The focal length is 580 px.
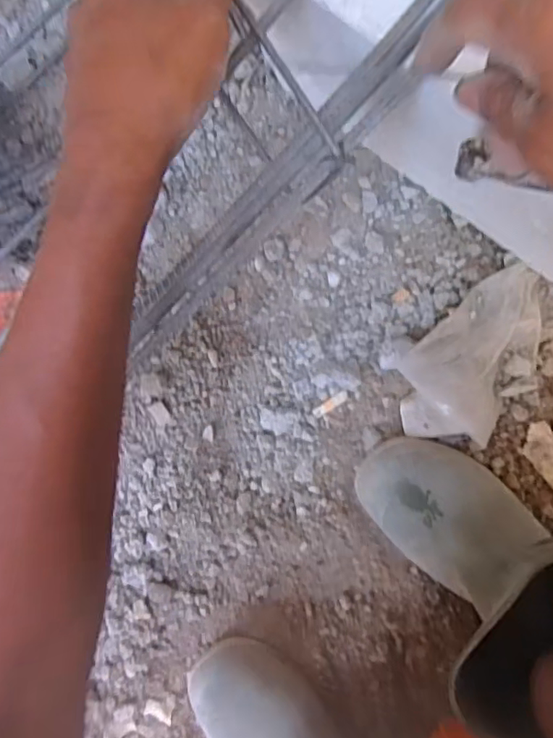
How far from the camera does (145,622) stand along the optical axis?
0.559 m

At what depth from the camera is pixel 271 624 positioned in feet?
1.896

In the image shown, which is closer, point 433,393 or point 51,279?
point 51,279

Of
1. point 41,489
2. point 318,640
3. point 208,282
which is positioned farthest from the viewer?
point 318,640

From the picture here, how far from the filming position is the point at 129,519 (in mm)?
560

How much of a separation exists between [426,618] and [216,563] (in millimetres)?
211

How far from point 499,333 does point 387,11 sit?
293 mm

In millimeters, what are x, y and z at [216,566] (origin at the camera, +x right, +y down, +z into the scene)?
(-59, 194, 573)

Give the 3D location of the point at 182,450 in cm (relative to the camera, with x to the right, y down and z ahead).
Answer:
(-8.9, 7.7, 55.3)

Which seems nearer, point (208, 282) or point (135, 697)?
point (208, 282)

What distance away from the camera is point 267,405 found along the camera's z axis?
55.4 centimetres

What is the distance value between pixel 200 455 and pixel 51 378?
1.104 feet

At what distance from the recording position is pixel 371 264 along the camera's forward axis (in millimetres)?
533

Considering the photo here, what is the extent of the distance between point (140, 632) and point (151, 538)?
92 mm

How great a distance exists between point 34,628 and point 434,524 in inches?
14.65

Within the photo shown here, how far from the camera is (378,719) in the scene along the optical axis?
56.7 centimetres

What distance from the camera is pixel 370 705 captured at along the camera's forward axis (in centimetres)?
56.7

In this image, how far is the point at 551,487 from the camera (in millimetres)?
548

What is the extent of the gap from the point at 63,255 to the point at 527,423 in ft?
1.513

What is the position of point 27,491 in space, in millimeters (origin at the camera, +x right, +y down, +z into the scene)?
(-97, 47, 226)

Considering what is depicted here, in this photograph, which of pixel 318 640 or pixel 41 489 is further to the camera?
pixel 318 640

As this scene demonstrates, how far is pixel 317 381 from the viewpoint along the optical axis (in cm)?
55.0

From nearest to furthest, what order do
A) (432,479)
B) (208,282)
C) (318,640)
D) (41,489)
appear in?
(41,489)
(208,282)
(432,479)
(318,640)
